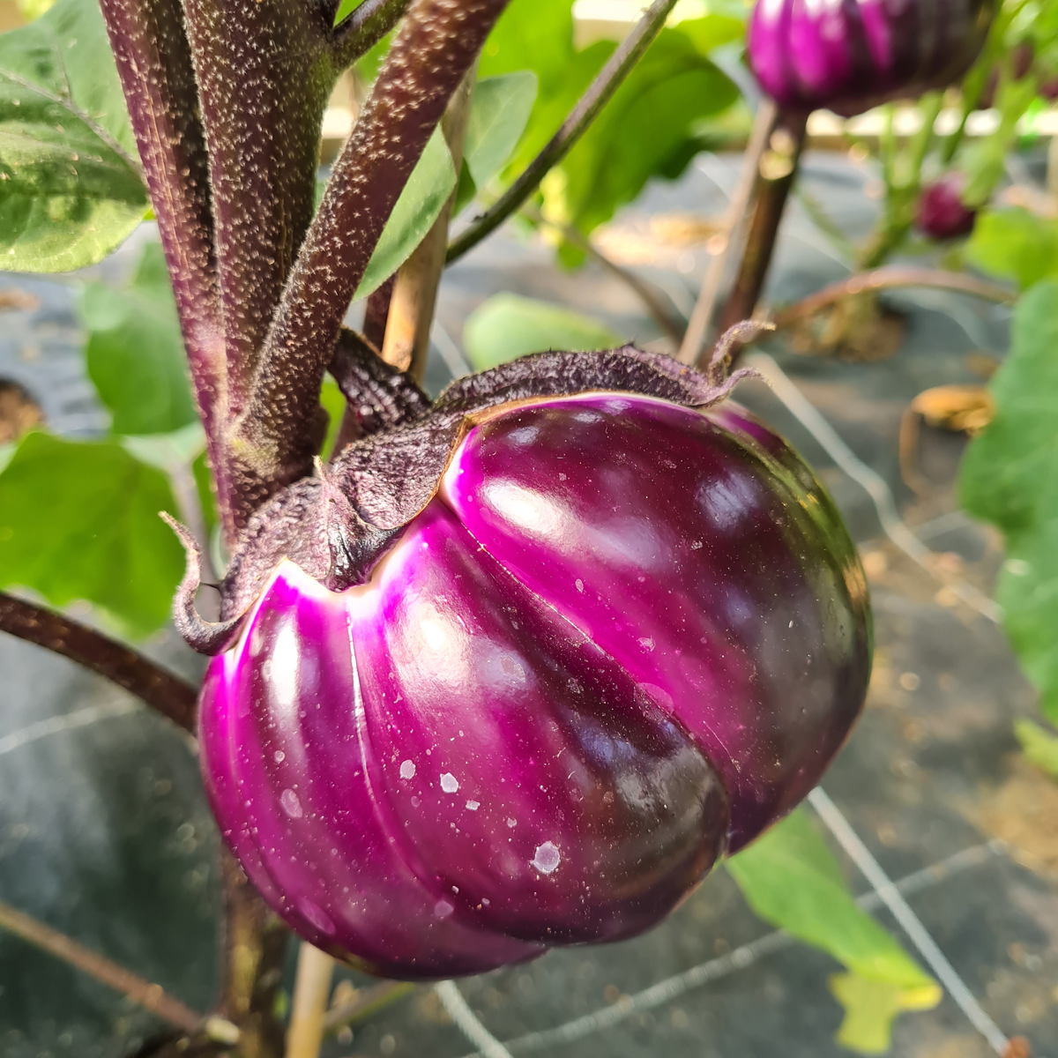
How wide is the purple eggplant seen at (530, 666) from the gripper's point of view? Round it. Answer in a sentence.
It measures about 11cm.
